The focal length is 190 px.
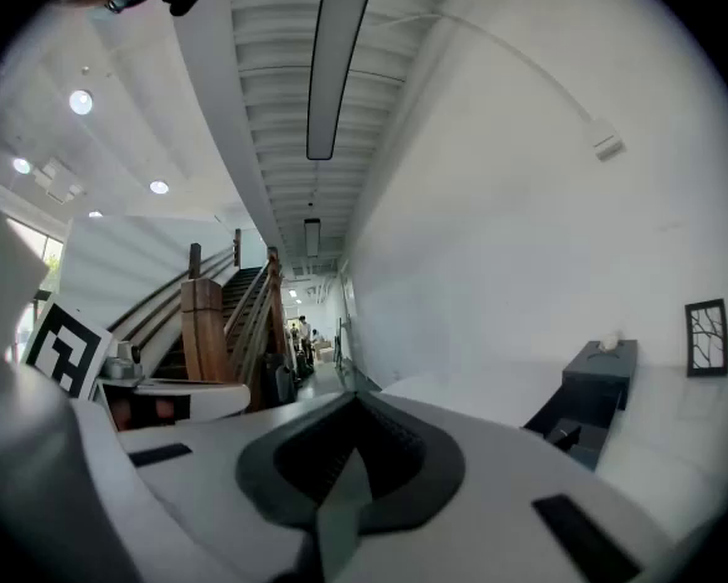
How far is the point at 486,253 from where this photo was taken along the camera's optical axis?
28.09 inches

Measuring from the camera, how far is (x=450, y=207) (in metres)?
0.874

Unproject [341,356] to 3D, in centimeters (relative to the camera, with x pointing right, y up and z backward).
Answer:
(-48.2, -142.5, -394.3)

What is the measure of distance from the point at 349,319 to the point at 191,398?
142.63 inches

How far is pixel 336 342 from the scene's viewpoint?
12.478 feet

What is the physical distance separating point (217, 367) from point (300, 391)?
7.880ft

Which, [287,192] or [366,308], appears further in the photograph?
[366,308]

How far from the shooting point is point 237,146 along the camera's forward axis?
105.7 centimetres

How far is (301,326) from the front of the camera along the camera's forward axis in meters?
3.646

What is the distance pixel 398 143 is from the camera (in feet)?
4.011

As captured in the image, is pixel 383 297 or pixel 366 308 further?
pixel 366 308

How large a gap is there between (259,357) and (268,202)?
1781 millimetres

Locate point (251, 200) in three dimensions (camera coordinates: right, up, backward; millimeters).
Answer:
(-1177, 973, -1684)

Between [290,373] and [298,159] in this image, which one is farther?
[290,373]

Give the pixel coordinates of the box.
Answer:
(594, 386)

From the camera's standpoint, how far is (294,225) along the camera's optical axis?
2.745m

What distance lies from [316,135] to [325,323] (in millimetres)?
3403

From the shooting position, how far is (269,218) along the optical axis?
2.095 meters
